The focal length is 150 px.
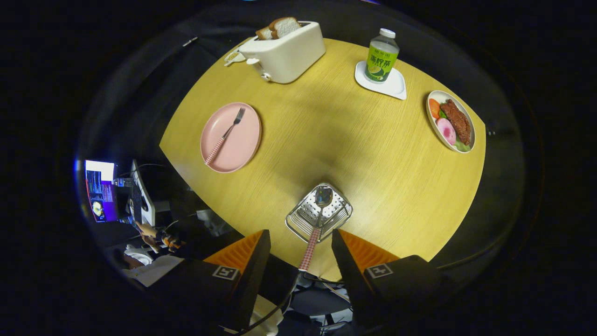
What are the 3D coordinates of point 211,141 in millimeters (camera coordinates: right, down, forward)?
(-265, -110, 379)

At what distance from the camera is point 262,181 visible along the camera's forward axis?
351mm

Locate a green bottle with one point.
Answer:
(382, 56)

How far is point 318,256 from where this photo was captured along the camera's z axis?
317 mm

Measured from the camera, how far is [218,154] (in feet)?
1.228

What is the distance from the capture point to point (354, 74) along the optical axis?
12.14 inches

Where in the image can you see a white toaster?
(287, 51)

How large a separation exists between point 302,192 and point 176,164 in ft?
1.590

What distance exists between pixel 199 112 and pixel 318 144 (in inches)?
17.55

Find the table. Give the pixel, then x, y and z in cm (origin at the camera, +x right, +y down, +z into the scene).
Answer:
(336,130), at (7.3, -10.9, 31.8)

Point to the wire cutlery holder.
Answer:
[302,219]

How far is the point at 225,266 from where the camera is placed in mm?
74

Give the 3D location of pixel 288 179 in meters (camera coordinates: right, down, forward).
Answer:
(-0.033, 0.014, 0.338)

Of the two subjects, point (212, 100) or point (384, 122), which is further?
point (212, 100)

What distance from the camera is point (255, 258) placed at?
0.294 ft

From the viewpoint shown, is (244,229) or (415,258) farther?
(244,229)

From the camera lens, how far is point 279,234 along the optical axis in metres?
0.339

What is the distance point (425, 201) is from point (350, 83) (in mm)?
377

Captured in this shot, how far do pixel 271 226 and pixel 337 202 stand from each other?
17.2 centimetres

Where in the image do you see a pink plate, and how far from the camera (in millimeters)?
[240,144], 360 millimeters

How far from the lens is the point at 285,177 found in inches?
13.39
